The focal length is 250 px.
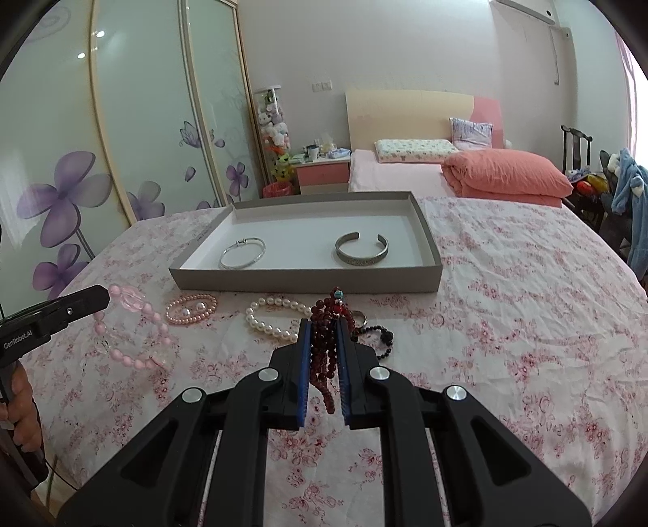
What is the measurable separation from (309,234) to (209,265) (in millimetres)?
158

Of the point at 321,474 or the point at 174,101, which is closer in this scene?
the point at 321,474

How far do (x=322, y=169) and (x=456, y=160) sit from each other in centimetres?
114.4

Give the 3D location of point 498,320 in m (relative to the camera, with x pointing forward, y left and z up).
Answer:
(0.198, -0.173, -0.057)

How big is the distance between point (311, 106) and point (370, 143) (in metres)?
0.657

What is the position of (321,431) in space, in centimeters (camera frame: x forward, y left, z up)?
(15.0, 0.1, -12.0)

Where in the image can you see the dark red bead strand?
(326, 349)

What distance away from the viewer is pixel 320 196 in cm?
42.5

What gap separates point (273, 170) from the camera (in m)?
2.229

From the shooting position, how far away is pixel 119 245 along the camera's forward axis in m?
0.495

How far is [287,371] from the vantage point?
83 millimetres

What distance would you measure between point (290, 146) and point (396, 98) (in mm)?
1103

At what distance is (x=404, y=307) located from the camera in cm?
23.7

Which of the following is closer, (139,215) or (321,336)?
(321,336)

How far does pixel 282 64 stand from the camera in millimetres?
1764

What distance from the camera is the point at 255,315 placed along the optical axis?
0.835ft

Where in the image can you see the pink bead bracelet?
(134, 324)

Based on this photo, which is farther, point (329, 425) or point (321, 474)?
point (329, 425)

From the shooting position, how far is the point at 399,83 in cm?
173.9
